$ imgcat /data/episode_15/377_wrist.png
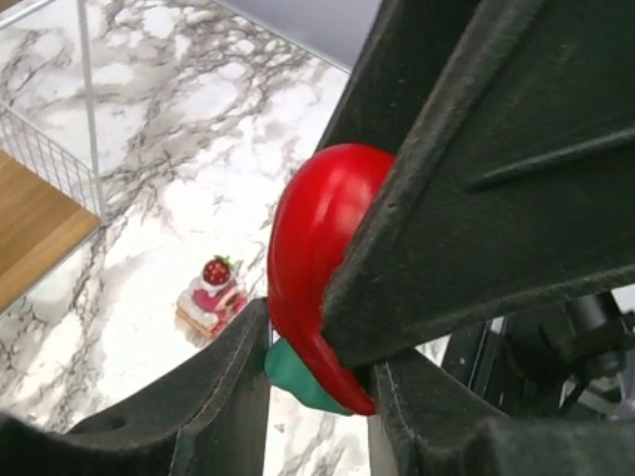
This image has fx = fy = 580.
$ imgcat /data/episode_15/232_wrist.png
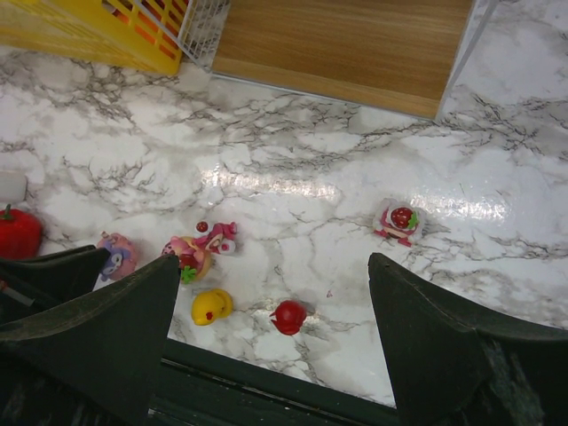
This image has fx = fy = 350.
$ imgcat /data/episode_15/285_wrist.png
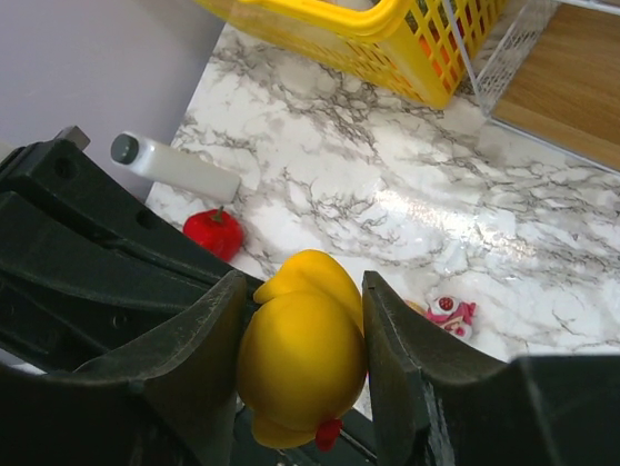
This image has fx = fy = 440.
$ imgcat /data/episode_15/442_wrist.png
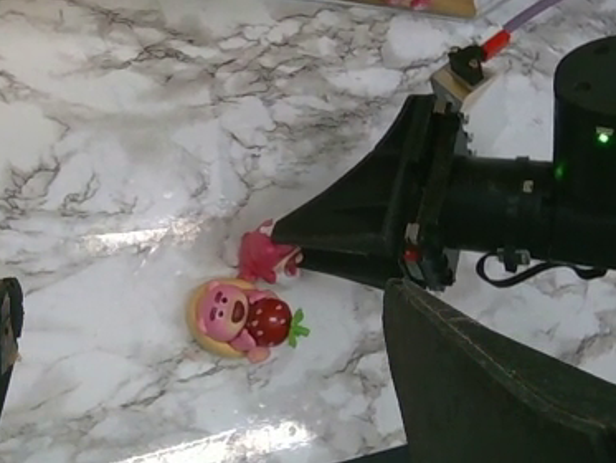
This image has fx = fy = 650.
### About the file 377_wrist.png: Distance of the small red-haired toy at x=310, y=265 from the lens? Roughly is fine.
About 11 centimetres.

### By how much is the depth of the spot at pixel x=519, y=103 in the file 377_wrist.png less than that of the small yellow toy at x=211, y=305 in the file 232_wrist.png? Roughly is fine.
32 centimetres.

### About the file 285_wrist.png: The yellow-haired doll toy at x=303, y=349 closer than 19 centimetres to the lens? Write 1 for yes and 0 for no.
1

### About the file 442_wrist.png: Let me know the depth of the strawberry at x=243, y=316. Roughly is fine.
About 41 centimetres.

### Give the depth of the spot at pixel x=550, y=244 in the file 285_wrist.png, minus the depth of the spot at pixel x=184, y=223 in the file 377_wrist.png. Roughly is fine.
-11 centimetres.

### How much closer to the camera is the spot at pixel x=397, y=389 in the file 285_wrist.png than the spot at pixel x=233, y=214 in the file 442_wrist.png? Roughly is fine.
38 centimetres.

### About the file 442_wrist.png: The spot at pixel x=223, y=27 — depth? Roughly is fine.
About 49 centimetres.

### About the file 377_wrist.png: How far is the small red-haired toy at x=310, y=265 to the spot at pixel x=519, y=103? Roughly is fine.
About 5 centimetres.

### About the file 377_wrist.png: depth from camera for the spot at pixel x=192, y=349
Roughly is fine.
About 48 centimetres.

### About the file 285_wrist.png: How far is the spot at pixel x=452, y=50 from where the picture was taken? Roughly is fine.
About 43 centimetres.

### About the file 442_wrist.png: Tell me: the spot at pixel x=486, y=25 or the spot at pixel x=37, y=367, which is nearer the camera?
The spot at pixel x=37, y=367.

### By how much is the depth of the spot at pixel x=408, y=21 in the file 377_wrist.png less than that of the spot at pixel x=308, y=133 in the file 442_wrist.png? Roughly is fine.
37 centimetres.

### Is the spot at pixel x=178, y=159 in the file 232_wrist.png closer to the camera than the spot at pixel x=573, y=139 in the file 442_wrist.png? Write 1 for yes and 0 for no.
0

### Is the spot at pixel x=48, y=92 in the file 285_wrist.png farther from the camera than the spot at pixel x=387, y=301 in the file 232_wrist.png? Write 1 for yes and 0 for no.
1

